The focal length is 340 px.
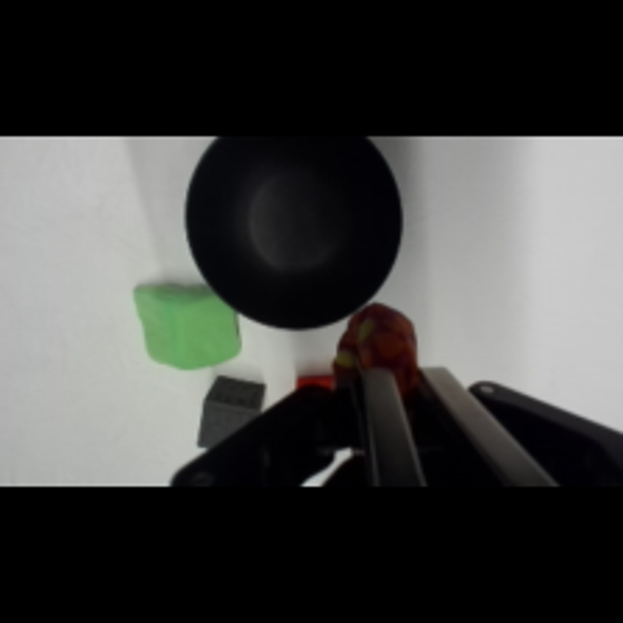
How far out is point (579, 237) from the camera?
13.09 inches

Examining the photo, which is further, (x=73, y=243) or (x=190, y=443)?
(x=190, y=443)

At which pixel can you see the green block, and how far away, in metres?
(184, 324), 0.316 metres

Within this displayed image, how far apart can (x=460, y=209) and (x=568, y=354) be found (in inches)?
8.00

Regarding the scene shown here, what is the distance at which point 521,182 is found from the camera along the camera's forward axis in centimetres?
31.9

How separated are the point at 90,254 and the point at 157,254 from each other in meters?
0.07

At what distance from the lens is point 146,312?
338 millimetres

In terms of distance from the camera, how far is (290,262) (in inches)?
13.38

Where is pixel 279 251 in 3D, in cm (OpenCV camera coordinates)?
(-3.3, -6.4, 33.7)

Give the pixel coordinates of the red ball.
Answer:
(379, 337)

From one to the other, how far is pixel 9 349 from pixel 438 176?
1.594ft

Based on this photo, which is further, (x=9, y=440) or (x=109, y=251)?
(x=9, y=440)

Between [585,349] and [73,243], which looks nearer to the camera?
[73,243]

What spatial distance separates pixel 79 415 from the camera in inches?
15.50

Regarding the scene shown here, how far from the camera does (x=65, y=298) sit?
0.35m

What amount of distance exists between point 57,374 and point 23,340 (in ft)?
0.16

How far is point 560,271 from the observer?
34.2 centimetres

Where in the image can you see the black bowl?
(293, 229)

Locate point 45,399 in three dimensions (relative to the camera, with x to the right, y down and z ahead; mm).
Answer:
(-308, 96, 388)

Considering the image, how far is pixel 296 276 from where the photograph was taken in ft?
1.12
